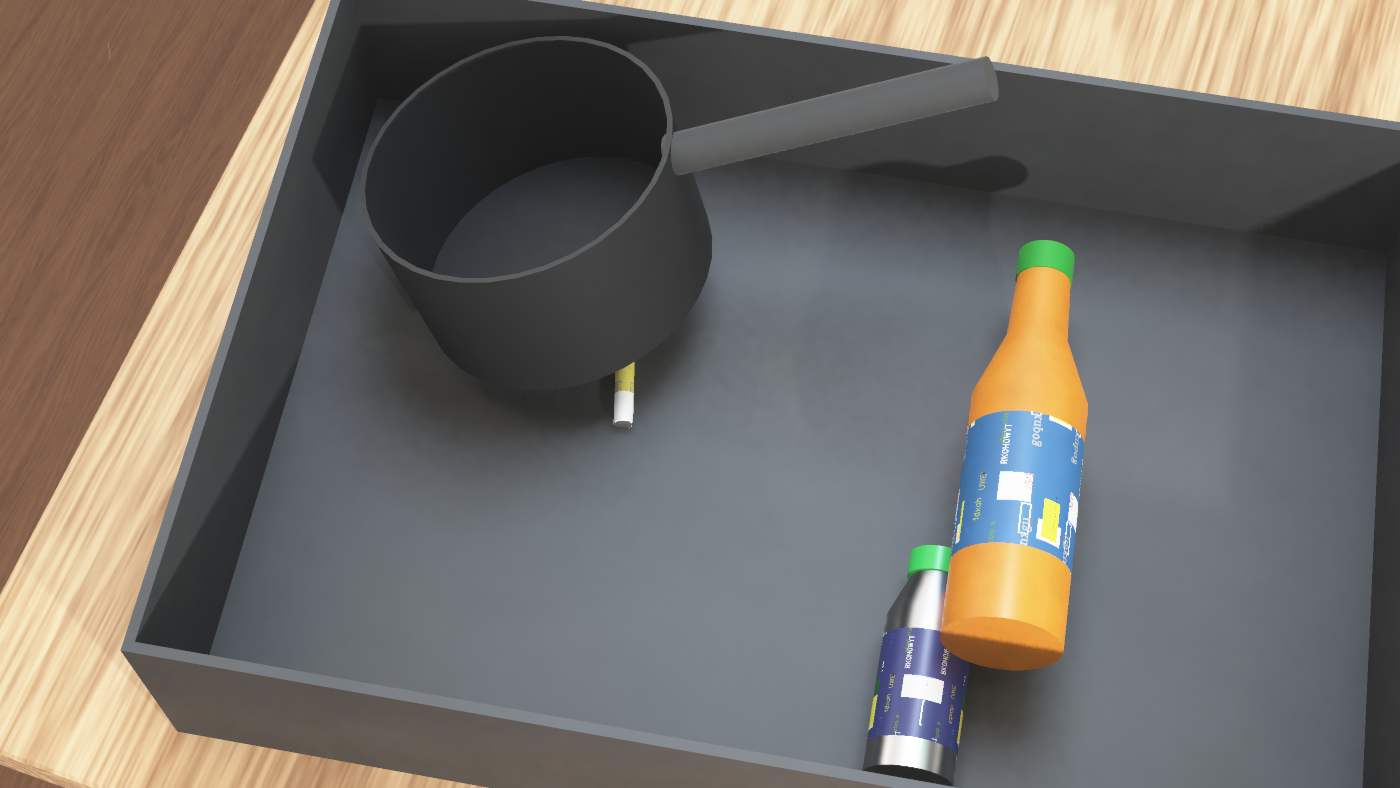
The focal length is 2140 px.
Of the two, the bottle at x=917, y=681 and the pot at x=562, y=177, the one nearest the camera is the bottle.
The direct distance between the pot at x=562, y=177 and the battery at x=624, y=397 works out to 6 inches.
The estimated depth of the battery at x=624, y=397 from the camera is 46 inches.
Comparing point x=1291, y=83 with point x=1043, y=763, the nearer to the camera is point x=1043, y=763.
